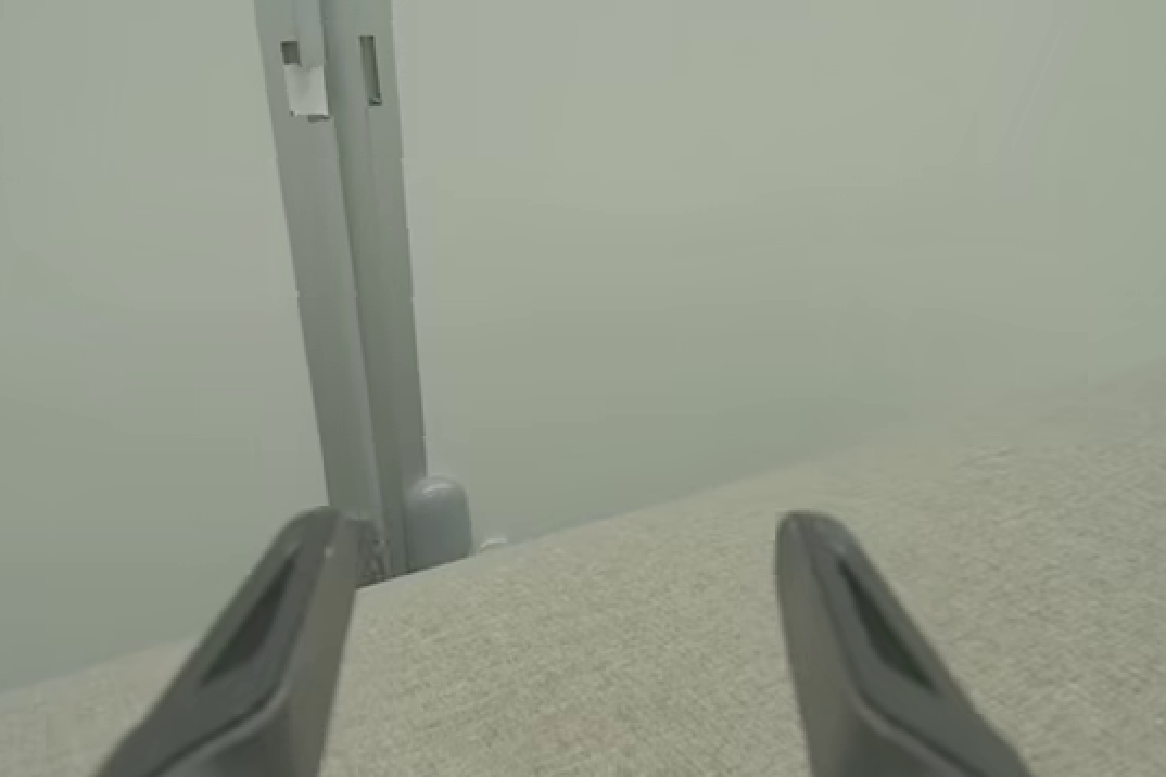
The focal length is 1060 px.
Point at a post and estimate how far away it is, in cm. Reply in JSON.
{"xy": [337, 176], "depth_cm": 56.3}
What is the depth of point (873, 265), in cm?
75.9
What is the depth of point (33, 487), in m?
0.55
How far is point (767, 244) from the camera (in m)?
0.71
